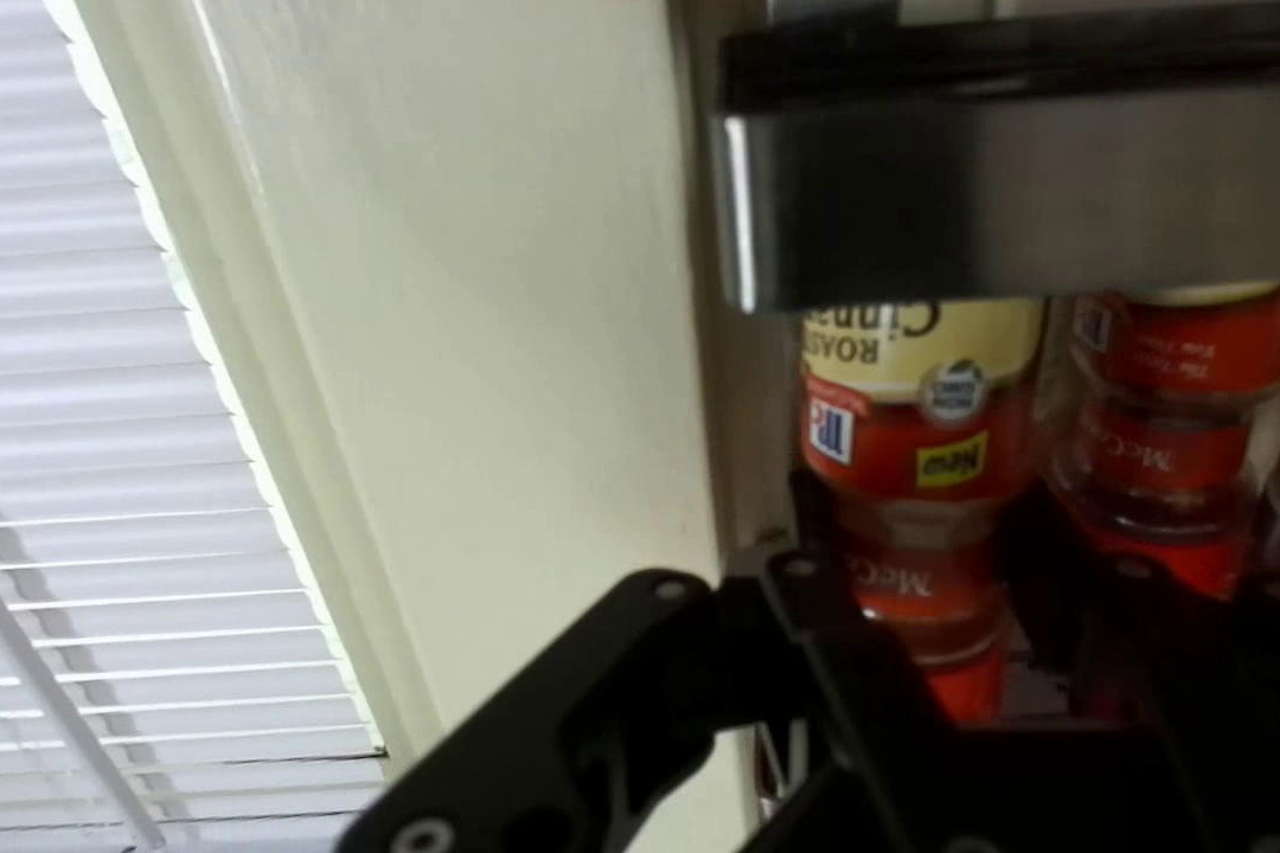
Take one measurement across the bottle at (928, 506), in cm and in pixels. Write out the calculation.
Physical size ≈ 3.4 cm
Endpoints: (805, 500), (1000, 510)
Apparent size = √((1000 - 805)² + (510 - 500)²) = 195 px
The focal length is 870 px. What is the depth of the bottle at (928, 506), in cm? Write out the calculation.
Depth = focal length × physical size / apparent size = 870 × 3.4 / 195 = 15.2 cm
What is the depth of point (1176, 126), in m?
0.103
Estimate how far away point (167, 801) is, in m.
0.441
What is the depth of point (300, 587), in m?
0.369
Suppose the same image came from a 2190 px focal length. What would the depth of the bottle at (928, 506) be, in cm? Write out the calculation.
Depth = focal length × physical size / apparent size = 2190 × 3.4 / 195 = 38.2 cm
